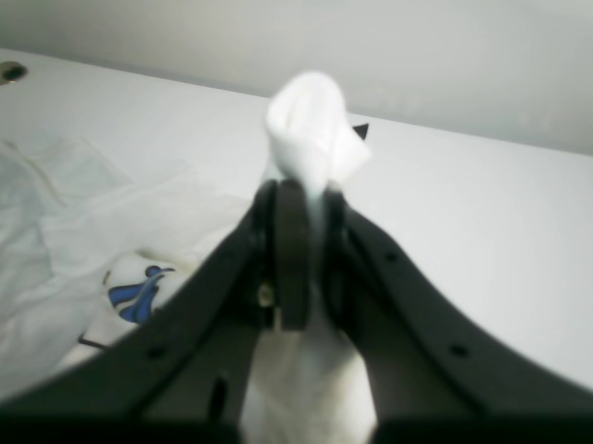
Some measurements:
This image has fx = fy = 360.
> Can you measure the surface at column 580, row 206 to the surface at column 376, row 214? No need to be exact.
approx. 10 inches
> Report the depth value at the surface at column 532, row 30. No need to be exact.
approx. 18 inches
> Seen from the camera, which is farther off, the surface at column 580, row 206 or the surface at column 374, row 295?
the surface at column 580, row 206
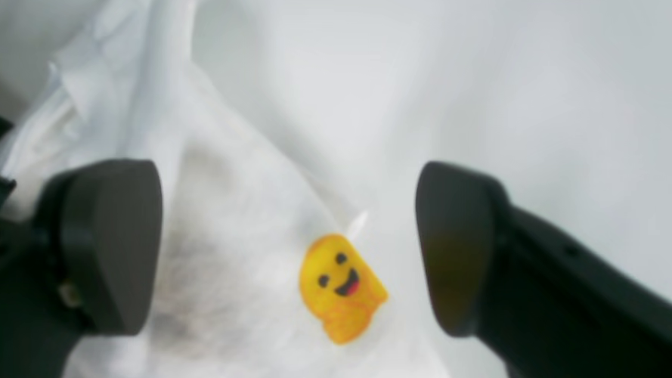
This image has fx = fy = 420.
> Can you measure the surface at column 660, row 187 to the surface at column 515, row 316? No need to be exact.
approx. 8 inches
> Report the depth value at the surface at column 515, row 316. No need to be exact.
approx. 3 inches
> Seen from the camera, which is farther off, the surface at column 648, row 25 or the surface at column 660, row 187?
the surface at column 648, row 25
